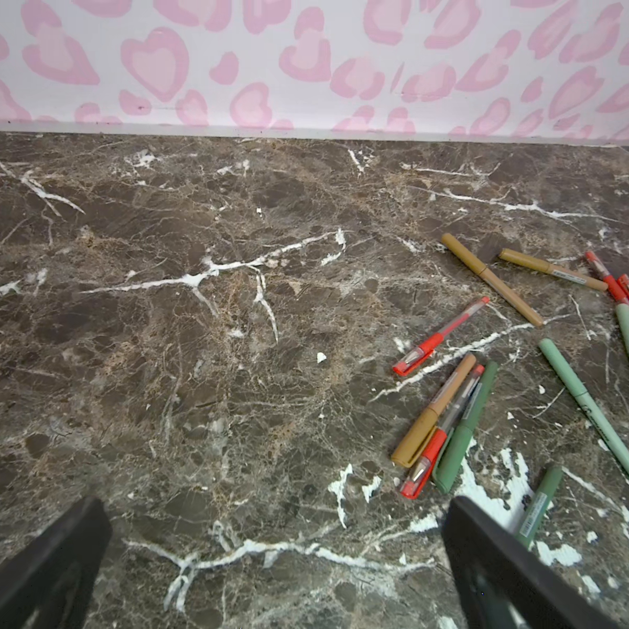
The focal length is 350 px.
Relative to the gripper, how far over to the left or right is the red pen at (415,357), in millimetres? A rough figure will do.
right: 144
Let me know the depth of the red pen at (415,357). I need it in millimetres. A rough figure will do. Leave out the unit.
342
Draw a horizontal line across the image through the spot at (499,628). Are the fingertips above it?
yes
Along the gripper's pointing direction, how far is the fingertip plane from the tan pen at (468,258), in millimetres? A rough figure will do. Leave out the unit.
327
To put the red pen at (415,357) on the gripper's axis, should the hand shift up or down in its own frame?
down
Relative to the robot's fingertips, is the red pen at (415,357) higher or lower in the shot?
higher
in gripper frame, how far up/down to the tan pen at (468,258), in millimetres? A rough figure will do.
down: 41
